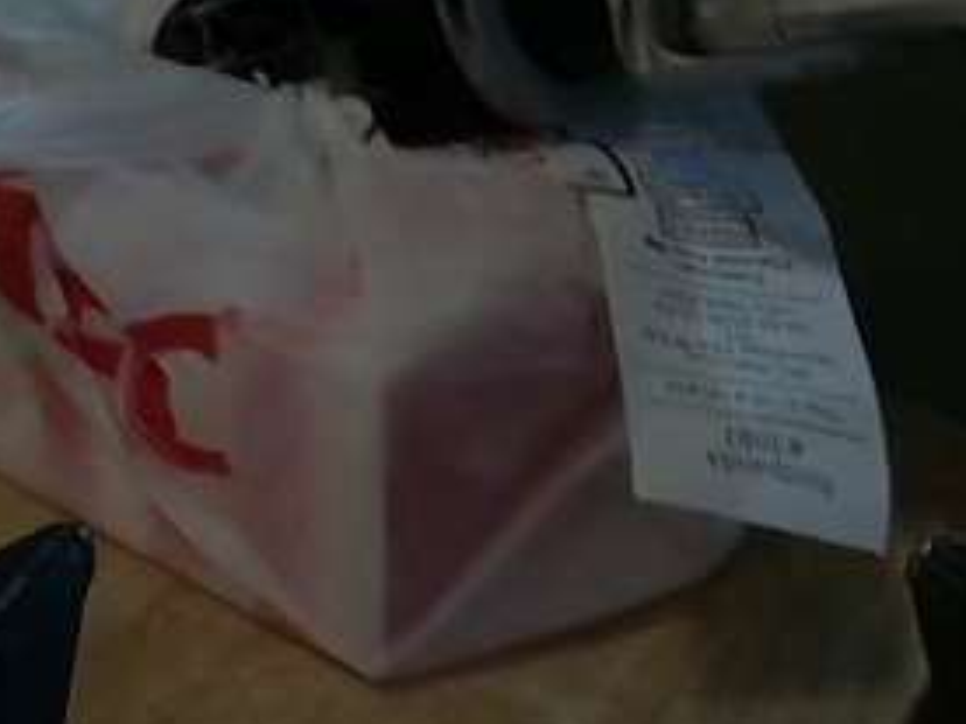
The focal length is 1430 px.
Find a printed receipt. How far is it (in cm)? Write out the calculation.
Pixel: (747, 389)
Endpoints: (621, 367), (852, 322)
Span in pixels = √((852 - 621)² + (367 - 322)²) = 235 px
Real span ≈ 4.4 cm
Depth = focal length × real span / span in pixels = 1430 × 4.4 / 235 = 26.8 cm
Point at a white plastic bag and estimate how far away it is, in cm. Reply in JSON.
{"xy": [281, 348], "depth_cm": 26.7}
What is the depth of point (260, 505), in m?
0.294
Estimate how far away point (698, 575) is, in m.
0.329
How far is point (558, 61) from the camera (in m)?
0.270
